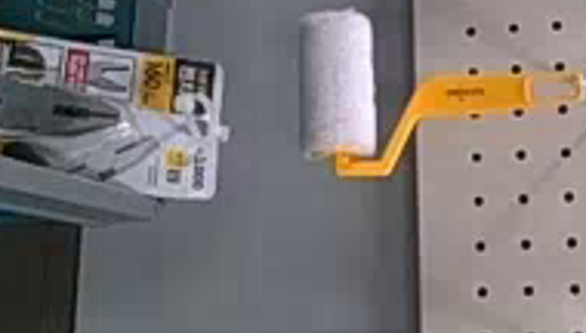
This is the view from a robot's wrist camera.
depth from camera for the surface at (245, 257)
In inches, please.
The camera is 19.7 in from the surface at (245, 257).
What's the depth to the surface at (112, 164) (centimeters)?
I'd say 33.2 cm.
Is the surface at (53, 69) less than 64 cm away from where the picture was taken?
yes
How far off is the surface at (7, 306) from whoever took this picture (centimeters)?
49.7 cm or so.
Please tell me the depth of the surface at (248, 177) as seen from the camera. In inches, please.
20.0 in from the camera.
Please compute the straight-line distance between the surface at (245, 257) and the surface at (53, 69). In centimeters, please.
The distance is about 21.7 cm.
